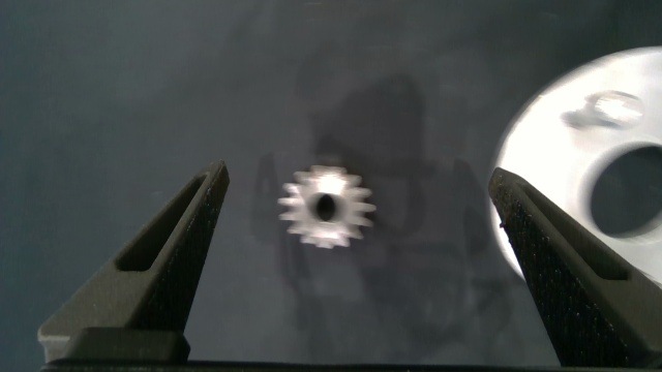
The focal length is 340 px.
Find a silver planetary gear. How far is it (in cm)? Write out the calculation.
Position in the image: (325, 203)
Endpoints: (323, 247), (330, 168)
Size in the image = sqrt((330 - 323)^2 + (247 - 168)^2) = 79 px
Actual size ≈ 4.0 cm
Depth = focal length * actual size / size in the image = 340 * 4.0 / 79 = 17.2 cm
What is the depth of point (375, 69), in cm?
17.1
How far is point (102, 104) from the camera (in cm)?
18.6
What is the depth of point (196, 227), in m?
0.095
